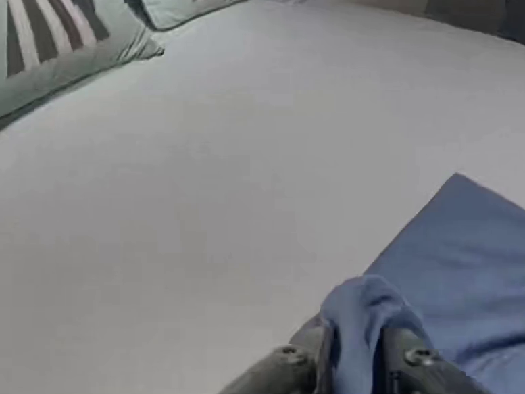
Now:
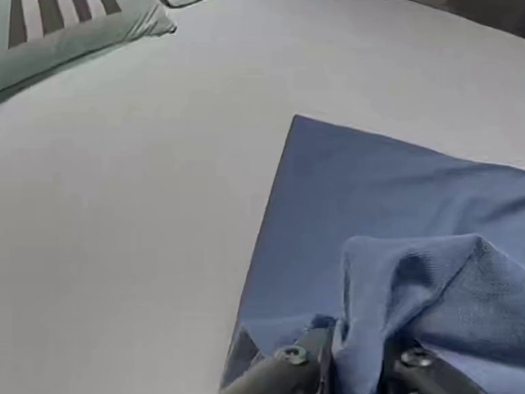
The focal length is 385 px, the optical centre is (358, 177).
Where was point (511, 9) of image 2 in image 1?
[489, 10]
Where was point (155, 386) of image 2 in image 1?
[163, 373]
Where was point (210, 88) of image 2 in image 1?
[200, 106]
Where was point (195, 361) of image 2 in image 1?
[199, 349]
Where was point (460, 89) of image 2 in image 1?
[438, 91]
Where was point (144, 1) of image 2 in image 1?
[132, 27]
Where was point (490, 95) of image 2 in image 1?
[468, 95]
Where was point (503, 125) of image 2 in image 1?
[480, 122]
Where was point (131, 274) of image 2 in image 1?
[137, 276]
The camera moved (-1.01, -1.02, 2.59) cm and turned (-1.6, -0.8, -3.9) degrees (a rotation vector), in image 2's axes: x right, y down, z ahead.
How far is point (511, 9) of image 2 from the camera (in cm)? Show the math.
In image 1: (489, 10)
Lens distortion: too large to triangulate
Depth ≈ 164.3 cm
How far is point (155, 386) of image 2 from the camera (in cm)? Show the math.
In image 1: (163, 373)
Lens distortion: too large to triangulate
Depth ≈ 17.1 cm
